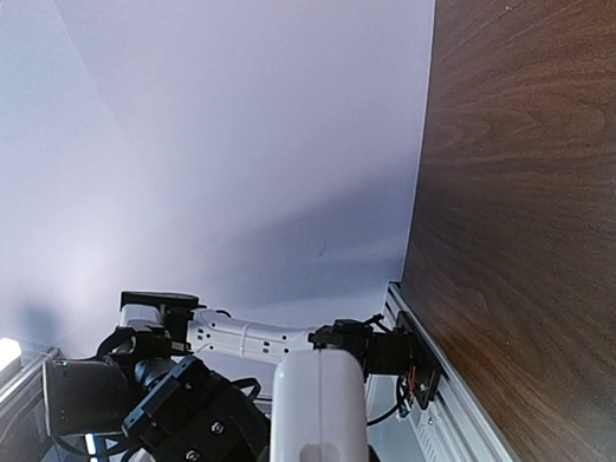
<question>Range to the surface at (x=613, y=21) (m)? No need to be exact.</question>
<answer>0.20 m.</answer>
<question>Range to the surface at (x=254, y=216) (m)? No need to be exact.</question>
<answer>0.72 m.</answer>
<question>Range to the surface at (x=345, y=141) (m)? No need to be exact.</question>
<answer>0.70 m.</answer>
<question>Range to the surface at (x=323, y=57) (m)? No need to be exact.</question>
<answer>0.67 m.</answer>
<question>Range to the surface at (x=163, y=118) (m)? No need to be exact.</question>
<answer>0.69 m.</answer>
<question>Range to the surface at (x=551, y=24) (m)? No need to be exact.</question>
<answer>0.28 m.</answer>
